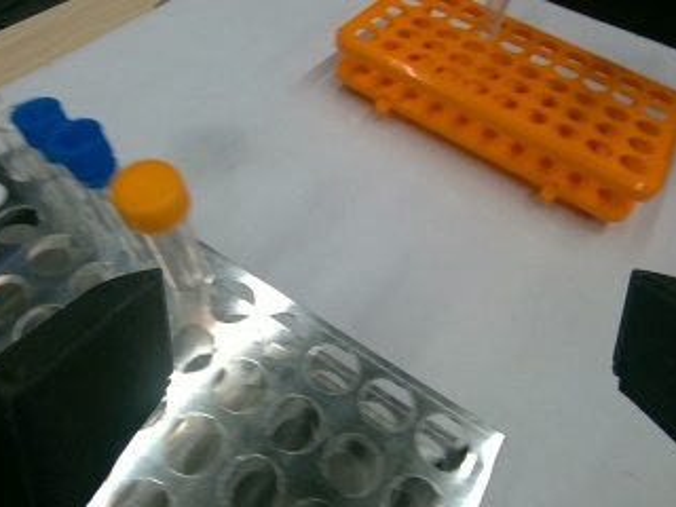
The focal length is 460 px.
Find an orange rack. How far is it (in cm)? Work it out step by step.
Position in the image: (562, 117)
Endpoints: (345, 27), (667, 171)
Apparent size = √((667 - 345)² + (171 - 27)²) = 353 px
Real size ≈ 23.9 cm
Distance = focal length × real size / apparent size = 460 × 23.9 / 353 = 31.1 cm
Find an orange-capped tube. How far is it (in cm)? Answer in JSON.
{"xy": [151, 195], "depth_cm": 13.0}
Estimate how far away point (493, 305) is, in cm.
27.5
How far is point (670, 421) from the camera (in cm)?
7.6
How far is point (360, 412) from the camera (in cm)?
16.0
